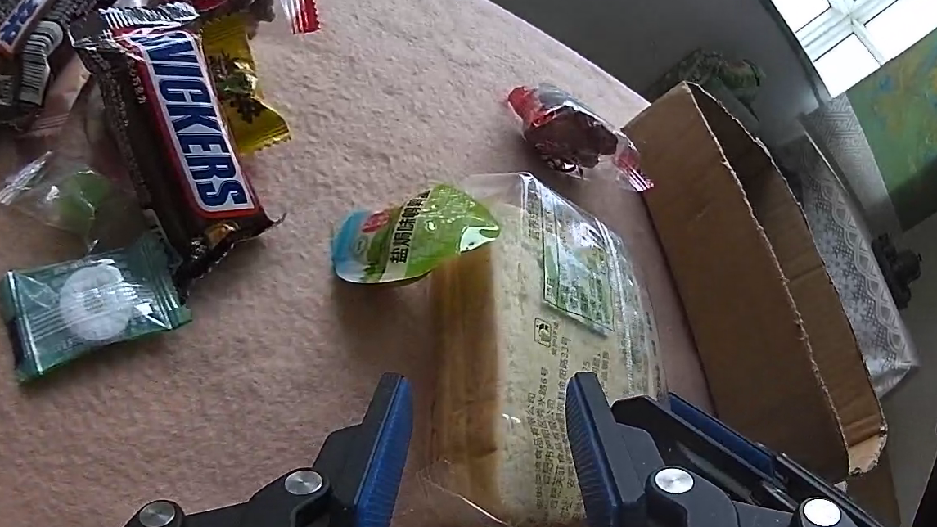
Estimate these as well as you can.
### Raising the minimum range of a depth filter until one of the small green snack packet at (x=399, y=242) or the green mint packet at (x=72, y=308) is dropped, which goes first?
The green mint packet

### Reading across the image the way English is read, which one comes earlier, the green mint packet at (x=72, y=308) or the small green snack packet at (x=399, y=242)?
The green mint packet

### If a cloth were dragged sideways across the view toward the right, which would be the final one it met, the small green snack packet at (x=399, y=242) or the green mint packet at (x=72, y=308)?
The small green snack packet

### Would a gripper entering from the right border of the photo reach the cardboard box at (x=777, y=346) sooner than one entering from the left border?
Yes

